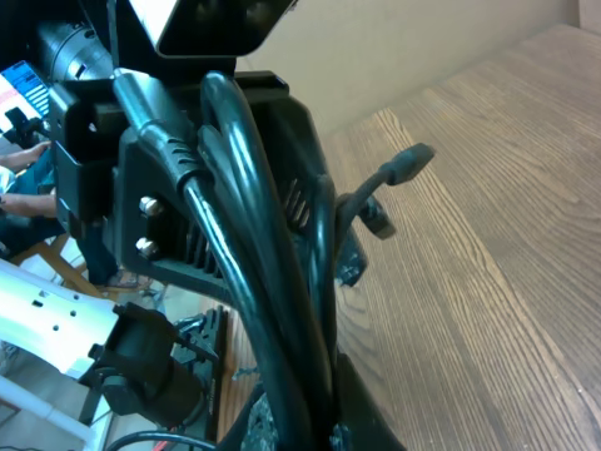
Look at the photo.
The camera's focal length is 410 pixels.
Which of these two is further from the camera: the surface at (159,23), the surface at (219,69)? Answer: The surface at (219,69).
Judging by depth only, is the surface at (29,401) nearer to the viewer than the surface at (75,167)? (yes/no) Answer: No.
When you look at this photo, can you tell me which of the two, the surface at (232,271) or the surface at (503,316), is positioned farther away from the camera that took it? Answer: The surface at (503,316).
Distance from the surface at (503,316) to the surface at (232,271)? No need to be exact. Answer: About 403 mm.
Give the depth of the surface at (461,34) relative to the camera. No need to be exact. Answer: About 816 mm.
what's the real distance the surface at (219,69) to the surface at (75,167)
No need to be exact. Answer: About 66 mm.
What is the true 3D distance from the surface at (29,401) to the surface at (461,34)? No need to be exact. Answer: About 1882 mm.
